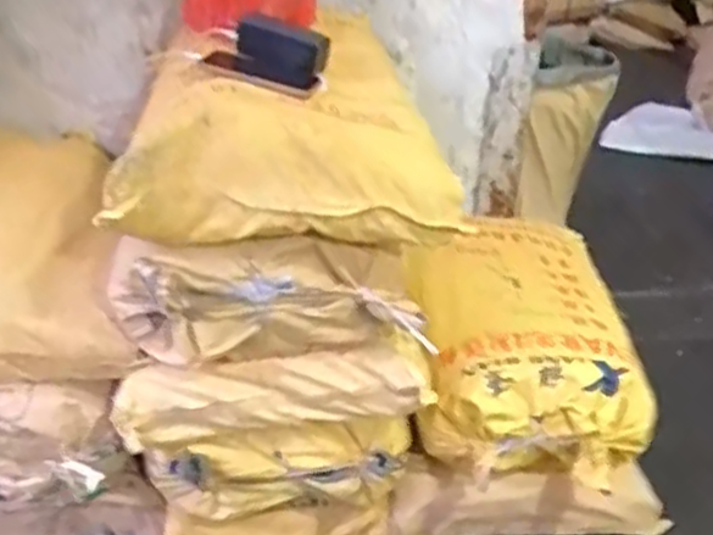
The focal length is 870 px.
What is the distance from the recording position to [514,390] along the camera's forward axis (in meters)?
1.337

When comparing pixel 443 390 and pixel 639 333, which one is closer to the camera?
pixel 443 390

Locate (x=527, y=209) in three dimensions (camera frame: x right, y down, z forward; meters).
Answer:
(0.402, -0.138, 2.059)

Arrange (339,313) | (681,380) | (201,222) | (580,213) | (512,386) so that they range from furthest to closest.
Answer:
(580,213)
(681,380)
(512,386)
(339,313)
(201,222)

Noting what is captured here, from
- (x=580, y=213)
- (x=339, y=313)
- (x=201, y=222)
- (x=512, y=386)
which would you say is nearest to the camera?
(x=201, y=222)

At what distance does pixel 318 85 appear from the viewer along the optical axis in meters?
1.242

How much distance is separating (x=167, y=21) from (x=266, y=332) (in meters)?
0.614

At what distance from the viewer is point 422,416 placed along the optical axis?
1370mm

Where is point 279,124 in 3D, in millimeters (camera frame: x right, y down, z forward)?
(-103, -191, 1162)

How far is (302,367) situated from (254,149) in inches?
13.03

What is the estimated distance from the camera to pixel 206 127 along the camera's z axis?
41.31 inches

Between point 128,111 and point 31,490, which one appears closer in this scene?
point 31,490

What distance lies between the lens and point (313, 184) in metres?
1.062

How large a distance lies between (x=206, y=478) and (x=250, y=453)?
0.078m

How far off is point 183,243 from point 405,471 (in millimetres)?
623

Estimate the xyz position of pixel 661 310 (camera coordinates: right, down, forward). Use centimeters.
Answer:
(74.5, 10.4, 214.2)

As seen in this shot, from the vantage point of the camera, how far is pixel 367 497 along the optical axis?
4.581ft

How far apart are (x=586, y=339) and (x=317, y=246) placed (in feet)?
1.760

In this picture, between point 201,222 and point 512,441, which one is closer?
point 201,222

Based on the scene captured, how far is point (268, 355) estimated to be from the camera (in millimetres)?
1246

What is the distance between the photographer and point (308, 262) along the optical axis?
1185 millimetres

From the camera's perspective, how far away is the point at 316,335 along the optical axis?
1.240 m

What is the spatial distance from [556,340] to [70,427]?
75.6 cm
